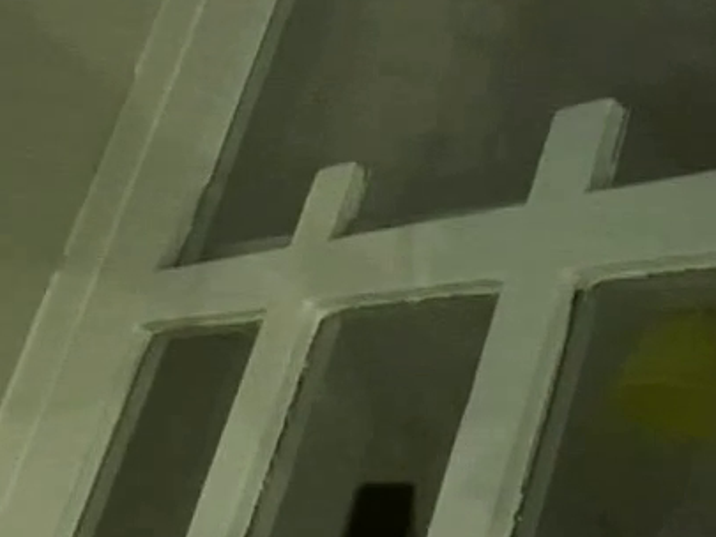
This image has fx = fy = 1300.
please estimate depth for the point at (x=170, y=394) 0.563 m
Measure how far the point at (x=271, y=453) and the point at (x=89, y=267) are from each other. 0.219 m
Report the depth value at the point at (x=326, y=110). 0.579 m
Camera-to-point at (x=271, y=453) range? 0.465 m
Estimate how far from the lens the point at (x=131, y=242) is. 0.633 m
Which is closest to the camera between the point at (x=89, y=267) and the point at (x=663, y=112)? the point at (x=663, y=112)
